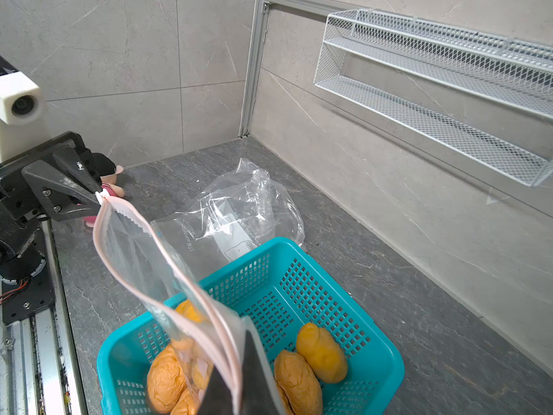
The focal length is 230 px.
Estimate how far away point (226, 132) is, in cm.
96.4
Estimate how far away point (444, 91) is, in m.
0.468
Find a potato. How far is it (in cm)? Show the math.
Location: (319, 349)
Opposite edges: (309, 364), (336, 342)
Apparent size = sqrt((336 - 309)^2 + (364 - 342)^2) = 35 px
Physical size: about 5.4 cm
Distance = focal length * physical size / apparent size = 230 * 5.4 / 35 = 35.5 cm
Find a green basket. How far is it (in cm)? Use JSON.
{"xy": [275, 286], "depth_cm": 48.9}
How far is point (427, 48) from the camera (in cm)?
44.6
